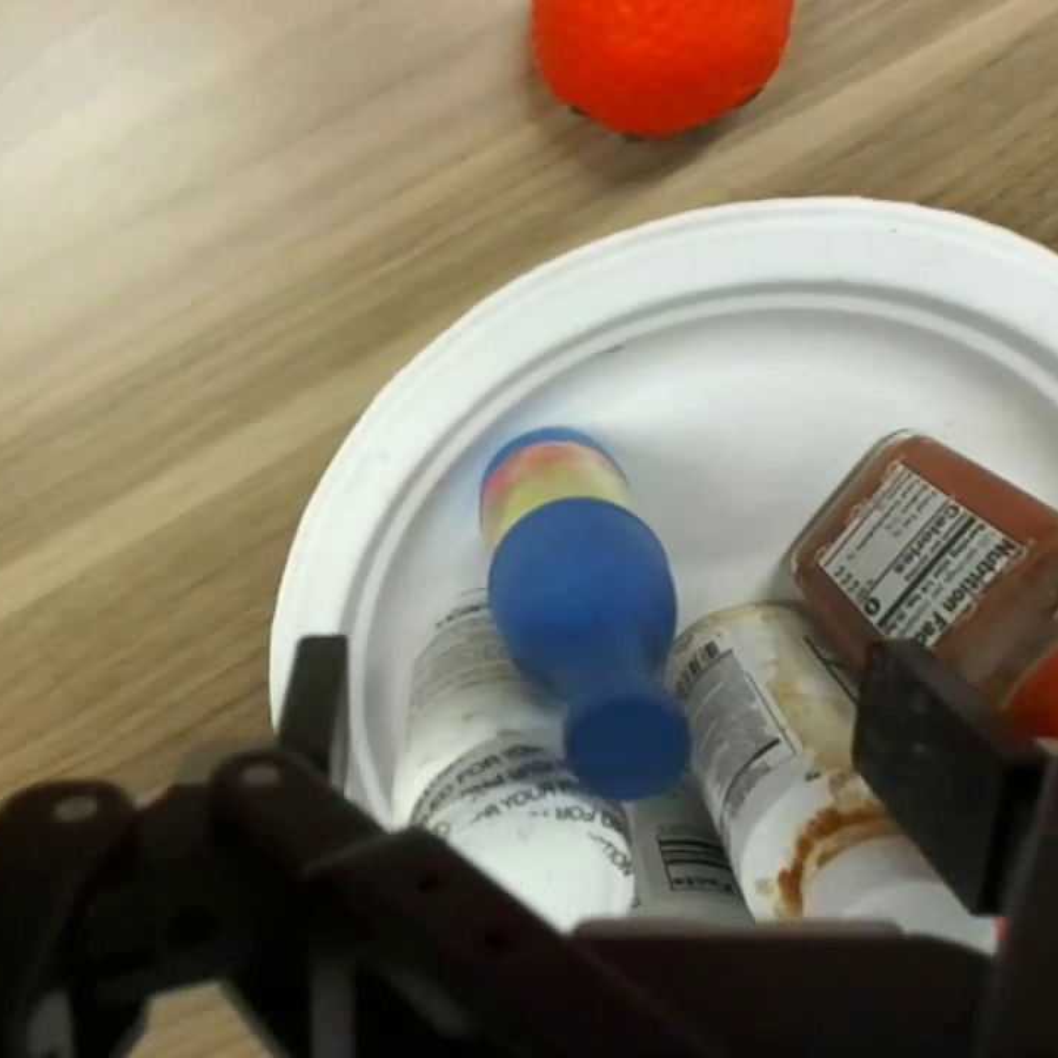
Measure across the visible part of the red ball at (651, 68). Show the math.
True size ≈ 4.2 cm
Endpoints: (538, 68), (776, 68)
Apparent size = 776 - 538 = 238 px
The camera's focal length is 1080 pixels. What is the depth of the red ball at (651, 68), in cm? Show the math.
Depth = focal length * true size / apparent size = 1080 * 4.2 / 238 = 19.1 cm
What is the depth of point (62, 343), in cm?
24.2
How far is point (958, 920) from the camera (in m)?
0.163
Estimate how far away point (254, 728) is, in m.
0.271
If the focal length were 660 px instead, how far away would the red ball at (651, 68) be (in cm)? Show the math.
Depth = focal length * true size / apparent size = 660 * 4.2 / 238 = 11.6 cm
